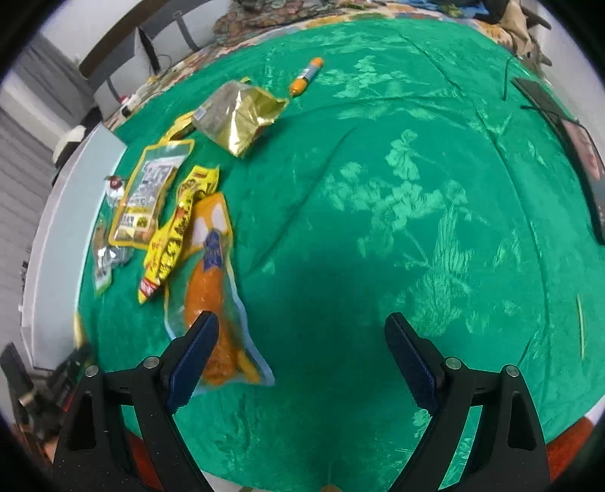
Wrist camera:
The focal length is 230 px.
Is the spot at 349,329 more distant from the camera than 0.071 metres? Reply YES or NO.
YES
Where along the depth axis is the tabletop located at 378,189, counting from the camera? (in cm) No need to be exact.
17 centimetres
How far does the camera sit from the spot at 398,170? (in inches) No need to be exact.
7 inches
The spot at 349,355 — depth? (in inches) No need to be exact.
5 inches
